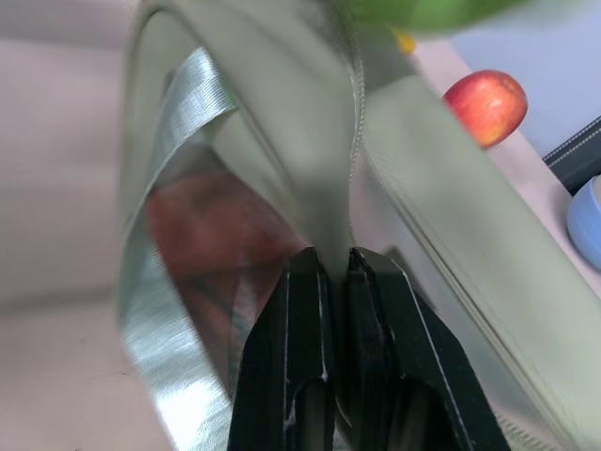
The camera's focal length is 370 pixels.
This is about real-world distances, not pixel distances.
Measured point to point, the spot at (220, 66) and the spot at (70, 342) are 167 mm apart.
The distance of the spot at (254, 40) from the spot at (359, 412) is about 85 mm.
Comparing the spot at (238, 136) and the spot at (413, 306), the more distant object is the spot at (238, 136).
